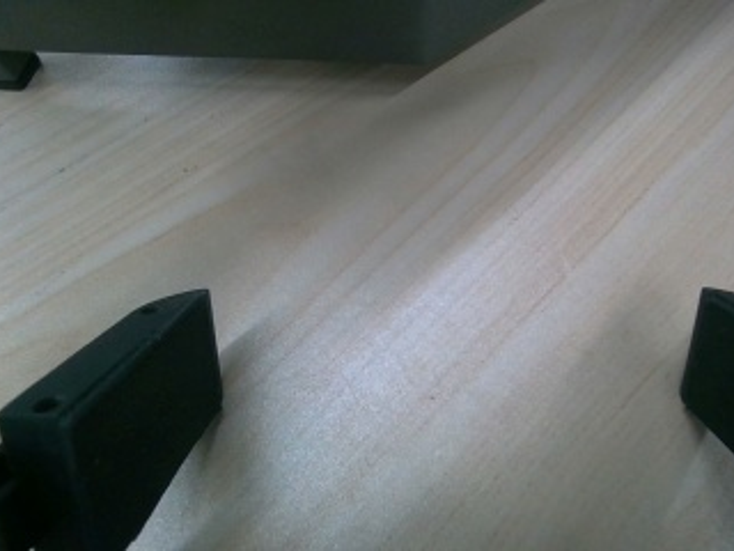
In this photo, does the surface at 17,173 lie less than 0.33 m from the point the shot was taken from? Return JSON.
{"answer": true}
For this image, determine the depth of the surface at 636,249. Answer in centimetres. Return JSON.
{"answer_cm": 11.2}
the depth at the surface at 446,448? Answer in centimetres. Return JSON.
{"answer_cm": 9.4}
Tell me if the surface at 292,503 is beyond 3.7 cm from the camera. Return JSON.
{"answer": true}
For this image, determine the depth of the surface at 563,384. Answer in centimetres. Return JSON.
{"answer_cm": 9.8}
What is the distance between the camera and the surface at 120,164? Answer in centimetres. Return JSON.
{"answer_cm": 13.4}
